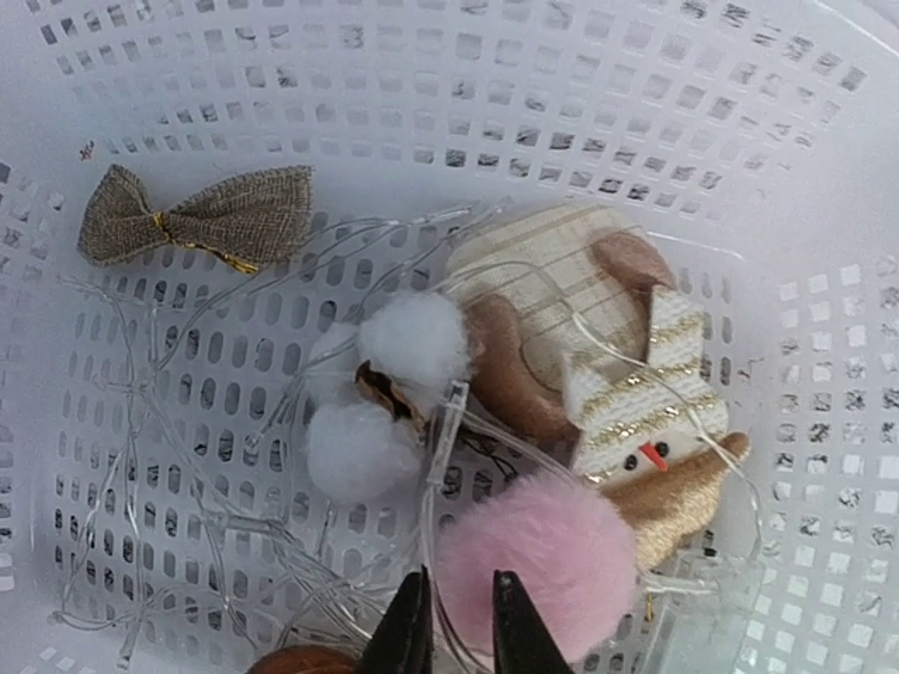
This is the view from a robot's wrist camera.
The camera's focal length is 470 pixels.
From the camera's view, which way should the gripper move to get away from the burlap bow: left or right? Right.
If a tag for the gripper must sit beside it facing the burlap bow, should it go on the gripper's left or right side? Left.
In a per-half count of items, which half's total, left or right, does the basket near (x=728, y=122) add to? Right.
